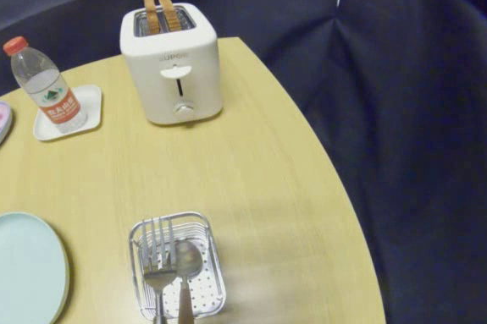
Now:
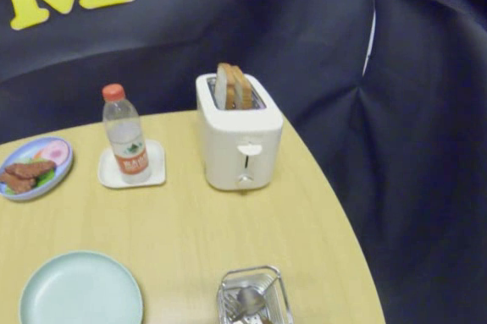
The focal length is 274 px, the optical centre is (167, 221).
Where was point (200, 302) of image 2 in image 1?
[134, 258]
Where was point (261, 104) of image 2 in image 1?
[189, 24]
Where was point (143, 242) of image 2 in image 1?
[74, 194]
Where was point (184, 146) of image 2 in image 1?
[122, 86]
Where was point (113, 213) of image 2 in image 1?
[47, 167]
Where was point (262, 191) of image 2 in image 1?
[212, 122]
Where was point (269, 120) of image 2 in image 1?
[197, 37]
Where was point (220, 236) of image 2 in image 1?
[159, 178]
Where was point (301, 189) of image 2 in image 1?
[262, 117]
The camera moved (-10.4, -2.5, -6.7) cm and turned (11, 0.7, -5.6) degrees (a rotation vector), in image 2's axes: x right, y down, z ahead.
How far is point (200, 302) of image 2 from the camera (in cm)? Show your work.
Match in image 1: (134, 258)
Lens distortion: too large to triangulate
Depth ≈ 39.7 cm
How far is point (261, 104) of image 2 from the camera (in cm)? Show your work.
Match in image 1: (189, 24)
Lens distortion: too large to triangulate
Depth ≈ 41.3 cm
